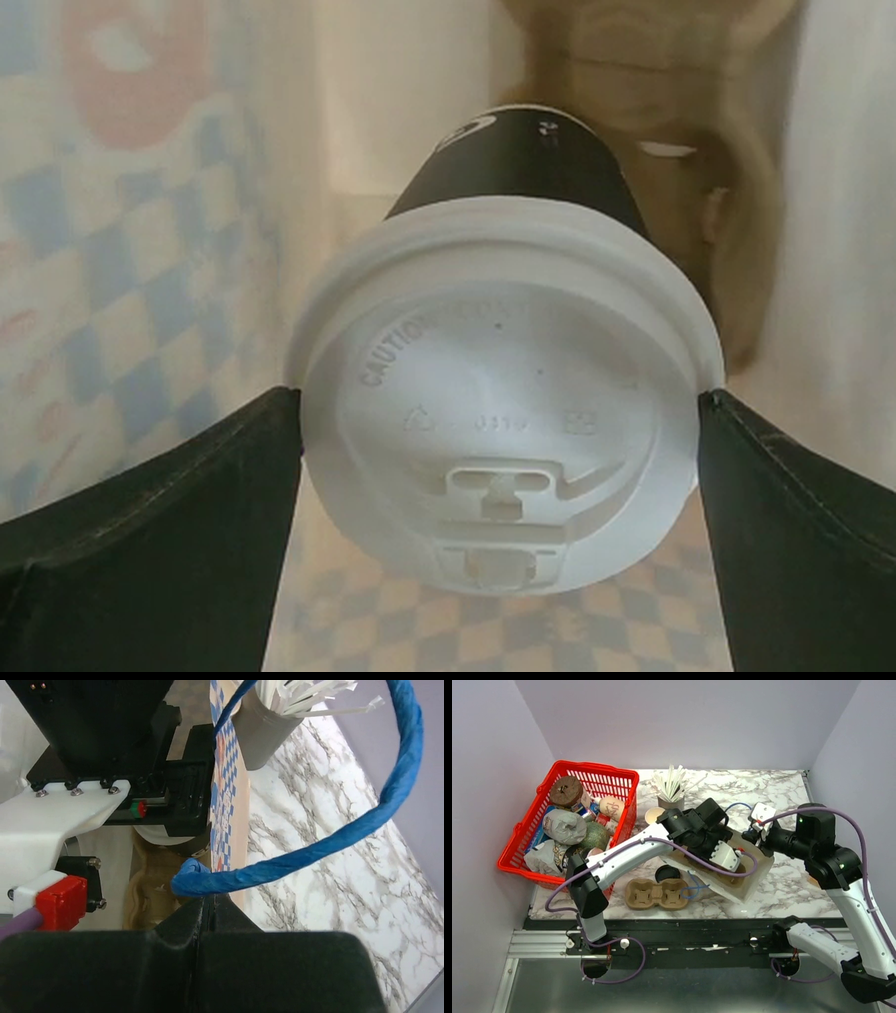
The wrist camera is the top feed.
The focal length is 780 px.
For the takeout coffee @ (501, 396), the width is 8.2cm.
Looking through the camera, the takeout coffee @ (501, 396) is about 14.2cm away.
